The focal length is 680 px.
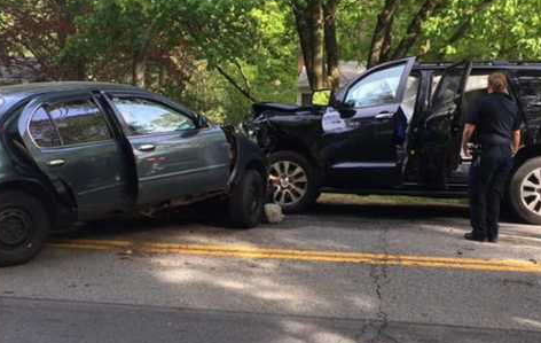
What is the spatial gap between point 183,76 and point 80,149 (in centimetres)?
1224

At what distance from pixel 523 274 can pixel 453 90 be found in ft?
9.21

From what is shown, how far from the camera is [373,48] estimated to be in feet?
46.0

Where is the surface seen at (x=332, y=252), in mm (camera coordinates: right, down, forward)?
(584, 762, 6460)

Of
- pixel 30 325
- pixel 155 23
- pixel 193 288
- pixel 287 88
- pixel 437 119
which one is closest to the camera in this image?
pixel 30 325

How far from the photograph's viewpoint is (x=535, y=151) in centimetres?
791

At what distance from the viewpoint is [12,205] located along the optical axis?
5.61m

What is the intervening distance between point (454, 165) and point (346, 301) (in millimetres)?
3340

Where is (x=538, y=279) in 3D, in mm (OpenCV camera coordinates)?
(2213, 890, 5753)

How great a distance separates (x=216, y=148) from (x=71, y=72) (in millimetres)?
10641

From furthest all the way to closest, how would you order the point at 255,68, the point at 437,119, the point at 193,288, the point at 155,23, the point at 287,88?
the point at 287,88, the point at 255,68, the point at 155,23, the point at 437,119, the point at 193,288

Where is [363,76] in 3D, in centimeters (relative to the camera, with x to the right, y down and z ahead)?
(116, -118, 852)

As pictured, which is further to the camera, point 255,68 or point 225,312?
point 255,68

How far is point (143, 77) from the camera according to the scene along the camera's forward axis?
15.7 m

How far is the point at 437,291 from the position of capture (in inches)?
211

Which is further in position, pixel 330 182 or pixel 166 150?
pixel 330 182

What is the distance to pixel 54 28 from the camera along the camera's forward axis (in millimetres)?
16646

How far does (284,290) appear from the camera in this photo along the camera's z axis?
17.4 ft

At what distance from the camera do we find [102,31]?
1231cm

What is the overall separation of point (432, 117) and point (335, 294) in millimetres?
3399

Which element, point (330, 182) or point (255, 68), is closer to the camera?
point (330, 182)

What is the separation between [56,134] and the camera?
5.88 metres

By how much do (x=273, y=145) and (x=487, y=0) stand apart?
6.15 meters
